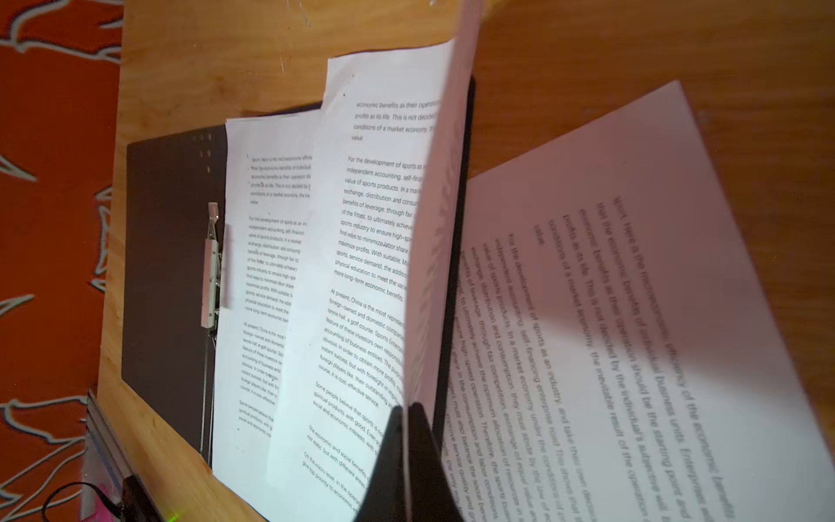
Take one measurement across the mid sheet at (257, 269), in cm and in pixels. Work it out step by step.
Real span ≈ 31.4 cm
Edges: (236, 492), (273, 116)
Apparent span = √((273 − 236)² + (492 − 116)²) = 378 px
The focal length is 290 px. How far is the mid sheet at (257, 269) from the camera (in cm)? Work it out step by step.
Distance from the camera = focal length × real span ÷ apparent span = 290 × 31.4 ÷ 378 = 24.1 cm
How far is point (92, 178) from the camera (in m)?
0.463
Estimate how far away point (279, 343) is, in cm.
23.2
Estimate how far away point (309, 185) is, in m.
0.215
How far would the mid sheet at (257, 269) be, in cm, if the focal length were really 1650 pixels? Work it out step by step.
Distance from the camera = focal length × real span ÷ apparent span = 1650 × 31.4 ÷ 378 = 137.1 cm
